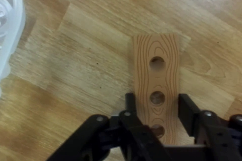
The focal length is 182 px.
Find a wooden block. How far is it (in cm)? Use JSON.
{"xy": [157, 78], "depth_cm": 15.8}
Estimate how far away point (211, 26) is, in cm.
16.2
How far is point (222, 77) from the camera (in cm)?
16.8
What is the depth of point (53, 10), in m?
0.154
